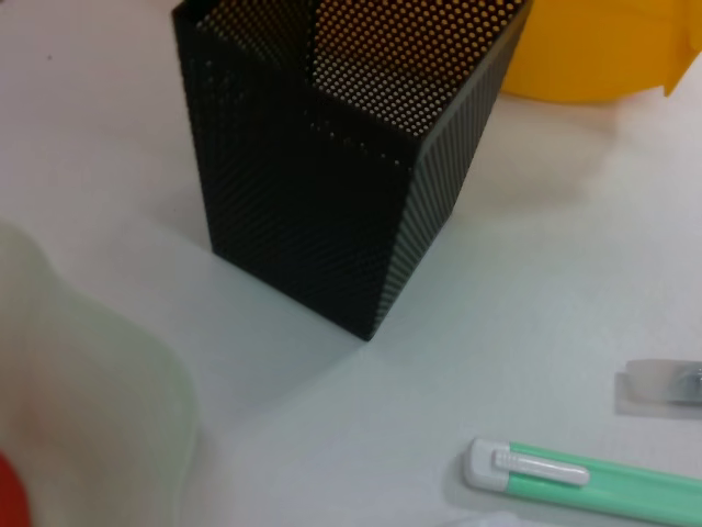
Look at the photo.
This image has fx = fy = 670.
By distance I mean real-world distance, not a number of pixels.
Pixel (189, 103) and pixel (581, 288) sit about 0.168 meters from each other.
Of pixel (309, 155) and pixel (44, 505), the more distant from the viewpoint is pixel (44, 505).
The distance from the camera to pixel (200, 311) is 0.248 meters.
From the lens, pixel (669, 348) is about 0.257 meters away.
The camera sees pixel (189, 103) at a depth of 0.187 meters.
Pixel (581, 288) is at a depth of 0.267 meters.
The estimated depth of pixel (556, 160) from the camera is 0.301 meters.
